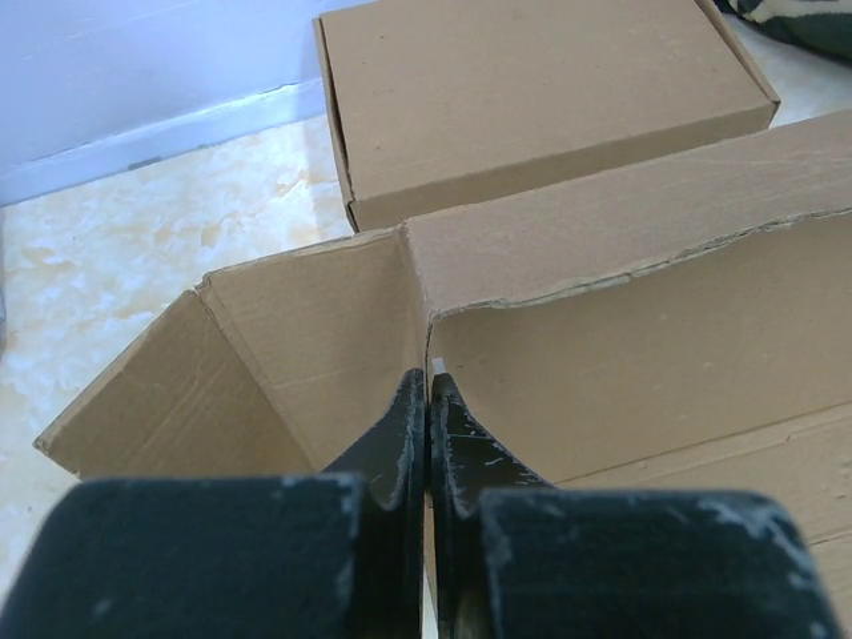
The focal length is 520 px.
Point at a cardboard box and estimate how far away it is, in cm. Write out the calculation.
Pixel: (471, 100)
Edge pixels: (331, 126), (727, 27)
Size in the image = √((727 − 331)² + (126 − 27)²) = 408 px
True size ≈ 26.2 cm
Distance from the camera = focal length × true size ÷ size in the image = 520 × 26.2 ÷ 408 = 33.4 cm
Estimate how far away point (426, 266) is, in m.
0.137
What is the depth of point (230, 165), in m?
0.406
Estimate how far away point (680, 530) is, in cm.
3.2
